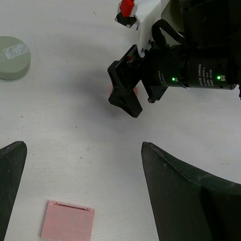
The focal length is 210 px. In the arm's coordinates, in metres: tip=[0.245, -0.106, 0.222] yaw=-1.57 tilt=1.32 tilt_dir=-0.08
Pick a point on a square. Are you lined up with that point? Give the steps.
Square: pixel (67, 222)
Going straight down, the gripper lands at: (44, 185)
Error right in the picture ≈ 0.038 m
Error up in the picture ≈ -0.053 m
Picture right, in the arm's axes = (cos(yaw), sin(yaw)) = (cos(-1.57), sin(-1.57)) = (0.001, -1.000)
Picture up, in the arm's axes = (-sin(yaw), cos(yaw)) = (1.000, 0.001)
Move = error right × picture right + error up × picture up = 0.038 × (0.001, -1.000) + (-0.053) × (1.000, 0.001) = (-0.053, -0.038) m
New position = tip + move = (0.245, -0.106) + (-0.053, -0.038) = (0.192, -0.144) m
Distance to move = √((-0.053)² + (-0.038)²) = 0.065 m
Lined up (within 0.02 m)? 0.065 ≥ 0.02, so no
